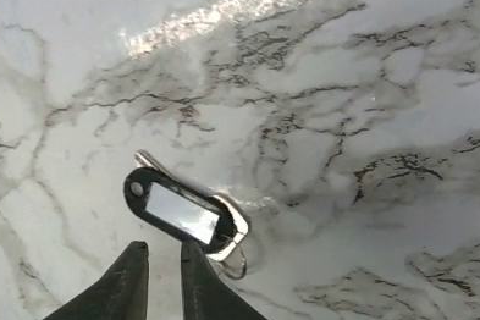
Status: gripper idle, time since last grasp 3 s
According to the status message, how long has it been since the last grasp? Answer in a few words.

3 s

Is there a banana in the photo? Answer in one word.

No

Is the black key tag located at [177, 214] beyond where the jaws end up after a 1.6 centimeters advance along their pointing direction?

yes

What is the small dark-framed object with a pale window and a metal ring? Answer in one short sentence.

It is a key tag.

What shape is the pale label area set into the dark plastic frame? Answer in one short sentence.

The pale label area is rectangular.

